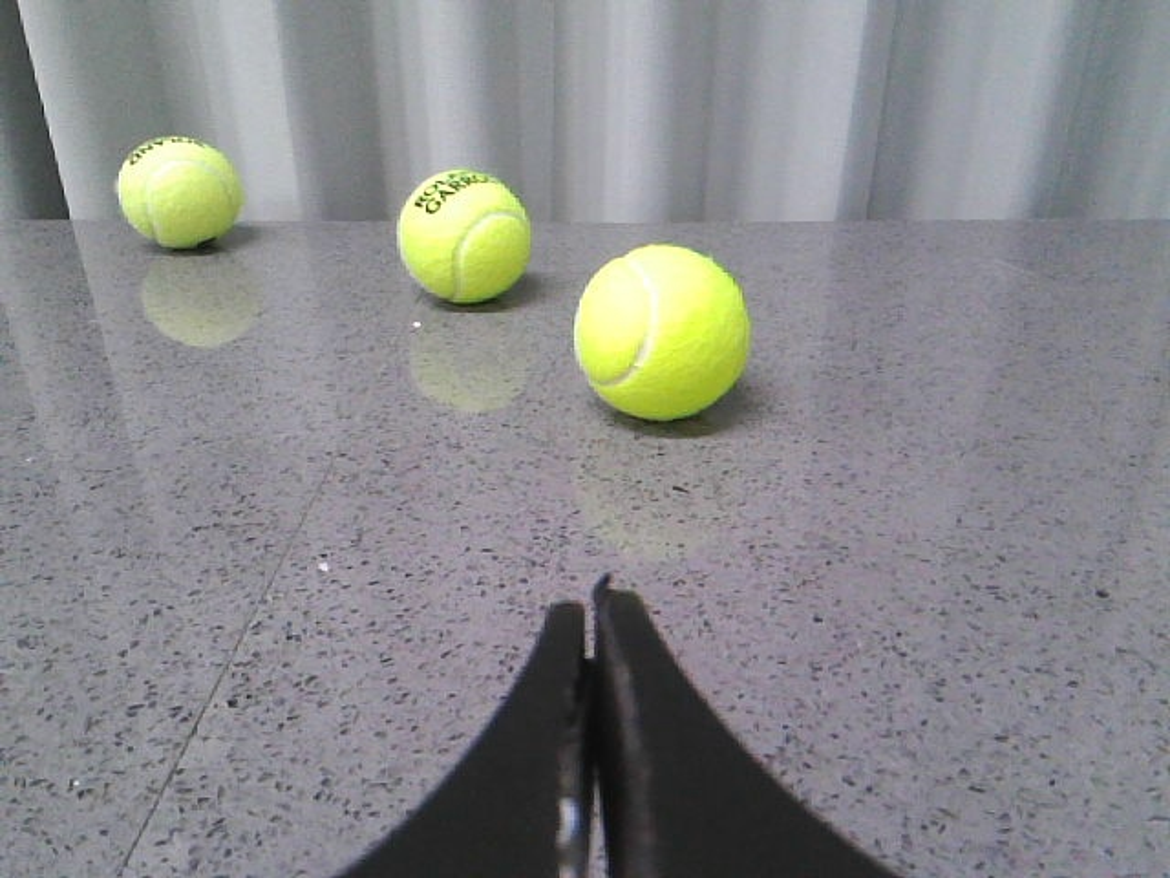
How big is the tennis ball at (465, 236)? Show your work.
Real size ≈ 6.7 cm
Edge pixels: (397, 236), (529, 236)
Size in pixels = 529 − 397 = 132 px
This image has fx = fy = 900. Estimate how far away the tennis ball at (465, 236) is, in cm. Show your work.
Depth = focal length × real size ÷ size in pixels = 900 × 6.7 ÷ 132 = 45.7 cm
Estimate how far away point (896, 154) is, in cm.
64.1
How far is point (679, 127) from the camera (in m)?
0.623
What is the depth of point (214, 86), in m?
0.598
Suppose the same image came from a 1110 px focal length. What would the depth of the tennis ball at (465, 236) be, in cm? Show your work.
Depth = focal length × real size ÷ size in pixels = 1110 × 6.7 ÷ 132 = 56.3 cm
